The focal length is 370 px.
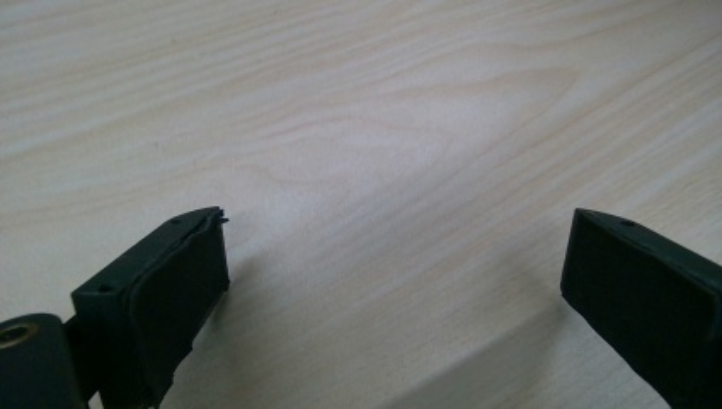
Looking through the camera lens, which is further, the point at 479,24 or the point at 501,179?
the point at 479,24

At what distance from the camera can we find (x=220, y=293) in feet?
0.313

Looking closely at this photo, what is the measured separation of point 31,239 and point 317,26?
118 millimetres

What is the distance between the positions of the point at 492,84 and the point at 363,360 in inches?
4.04

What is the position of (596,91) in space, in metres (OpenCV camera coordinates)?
(0.085, -0.041, 0.132)

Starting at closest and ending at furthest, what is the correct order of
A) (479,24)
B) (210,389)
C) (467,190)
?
(210,389) < (467,190) < (479,24)

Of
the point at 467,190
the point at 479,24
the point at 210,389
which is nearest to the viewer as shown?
the point at 210,389

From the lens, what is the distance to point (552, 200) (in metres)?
0.113

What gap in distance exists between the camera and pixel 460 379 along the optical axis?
3.60 inches

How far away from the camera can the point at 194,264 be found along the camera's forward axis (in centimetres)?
7.5

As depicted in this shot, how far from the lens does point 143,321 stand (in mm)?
60

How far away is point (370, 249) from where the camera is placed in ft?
0.347

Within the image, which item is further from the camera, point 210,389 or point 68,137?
point 68,137

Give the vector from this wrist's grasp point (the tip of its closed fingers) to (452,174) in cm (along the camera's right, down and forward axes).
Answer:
(1.9, -1.7, 0.3)

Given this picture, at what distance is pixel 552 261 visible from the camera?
0.343 ft

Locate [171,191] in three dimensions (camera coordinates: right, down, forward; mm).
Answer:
(-58, -4, 113)

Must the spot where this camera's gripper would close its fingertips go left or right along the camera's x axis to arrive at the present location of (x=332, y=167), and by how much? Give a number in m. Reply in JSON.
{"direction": "left", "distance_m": 0.018}

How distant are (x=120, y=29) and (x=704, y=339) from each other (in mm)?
193

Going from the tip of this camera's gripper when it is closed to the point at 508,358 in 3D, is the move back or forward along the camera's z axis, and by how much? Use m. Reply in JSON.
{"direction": "back", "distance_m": 0.020}

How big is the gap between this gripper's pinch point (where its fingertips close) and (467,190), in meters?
0.026

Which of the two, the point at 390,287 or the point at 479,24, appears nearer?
the point at 390,287

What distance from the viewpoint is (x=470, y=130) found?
12.4cm

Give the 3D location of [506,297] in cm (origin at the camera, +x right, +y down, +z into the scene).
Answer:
(4.0, 2.5, 10.0)

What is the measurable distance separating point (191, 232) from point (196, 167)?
0.047m

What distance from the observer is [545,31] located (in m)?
0.144

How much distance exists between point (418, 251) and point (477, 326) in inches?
0.99

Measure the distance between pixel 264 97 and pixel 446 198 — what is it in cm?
7.1
